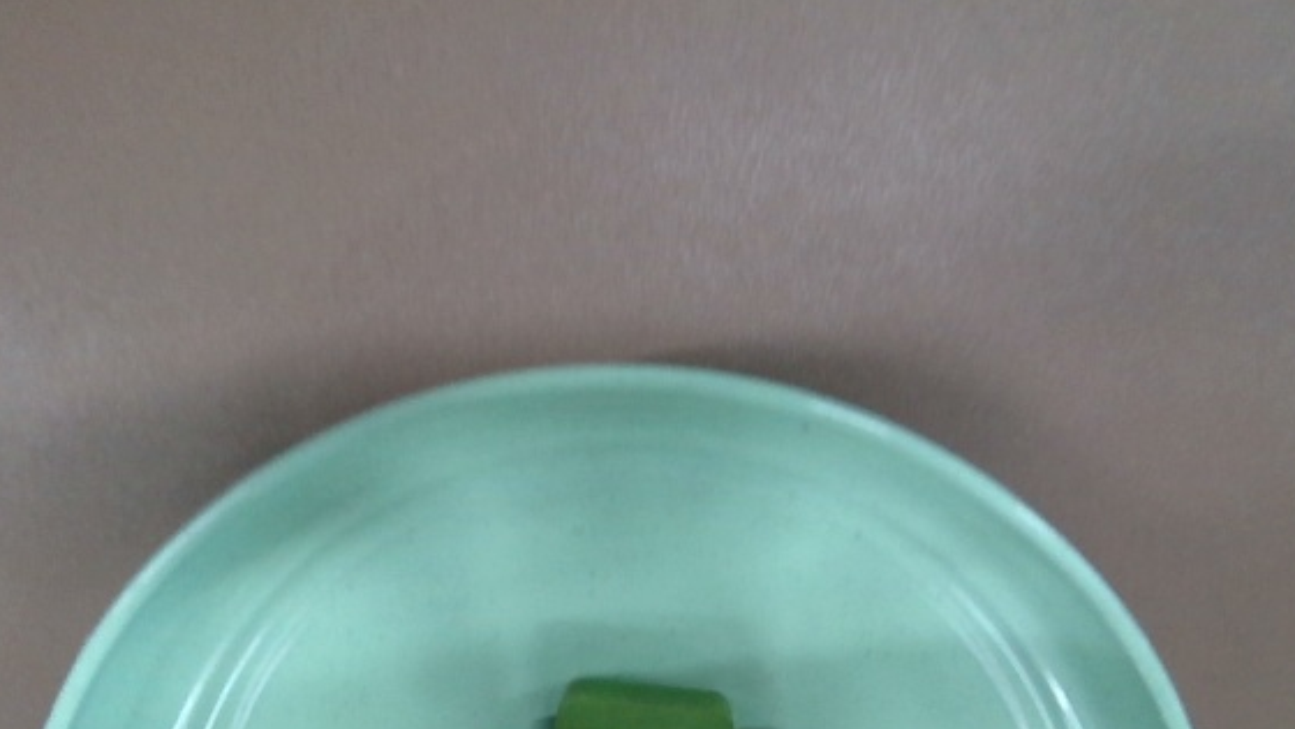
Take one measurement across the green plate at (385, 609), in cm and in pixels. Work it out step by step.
Physical size: about 17.4 cm
Edges: (63, 690), (1171, 690)
Size in pixels = 1171 - 63 = 1108 px
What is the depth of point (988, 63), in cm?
14.8
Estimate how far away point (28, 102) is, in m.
0.146
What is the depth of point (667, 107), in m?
0.149
